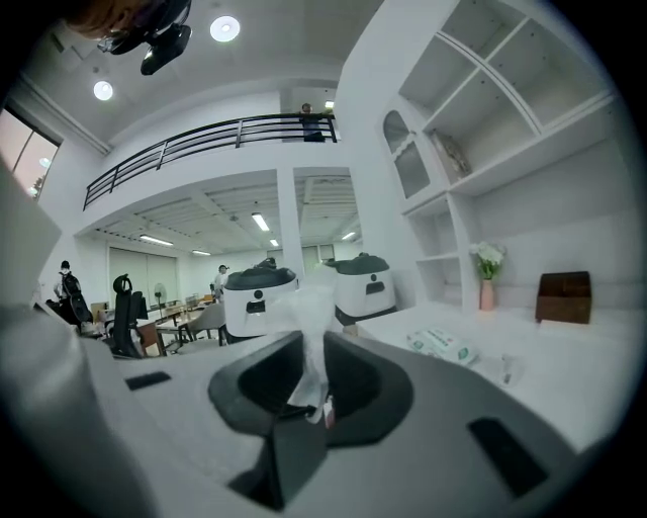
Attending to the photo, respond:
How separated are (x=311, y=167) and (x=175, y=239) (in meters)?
4.375

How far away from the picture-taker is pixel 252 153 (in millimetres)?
1691

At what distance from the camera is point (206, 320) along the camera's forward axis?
1.320 metres

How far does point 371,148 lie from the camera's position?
51.02 inches

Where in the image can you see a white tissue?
(312, 327)

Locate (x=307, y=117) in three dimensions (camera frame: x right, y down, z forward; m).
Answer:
(-0.174, -2.542, 2.158)

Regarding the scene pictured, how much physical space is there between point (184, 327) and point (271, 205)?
2.760 meters

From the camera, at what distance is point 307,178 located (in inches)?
86.78

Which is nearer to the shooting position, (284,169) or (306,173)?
(284,169)

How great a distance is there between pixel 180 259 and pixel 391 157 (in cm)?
612.2

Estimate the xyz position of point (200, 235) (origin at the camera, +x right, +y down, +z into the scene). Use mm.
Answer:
(-3351, -692, 3732)

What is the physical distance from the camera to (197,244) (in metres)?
4.062

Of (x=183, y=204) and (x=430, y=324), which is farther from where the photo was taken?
(x=183, y=204)

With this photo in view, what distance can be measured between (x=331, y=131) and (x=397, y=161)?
221.2 centimetres

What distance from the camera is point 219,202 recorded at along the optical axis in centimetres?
259.1

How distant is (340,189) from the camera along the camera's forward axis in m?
2.933

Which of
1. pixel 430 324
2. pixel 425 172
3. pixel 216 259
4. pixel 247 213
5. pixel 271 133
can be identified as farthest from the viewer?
pixel 216 259

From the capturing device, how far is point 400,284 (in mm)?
1192
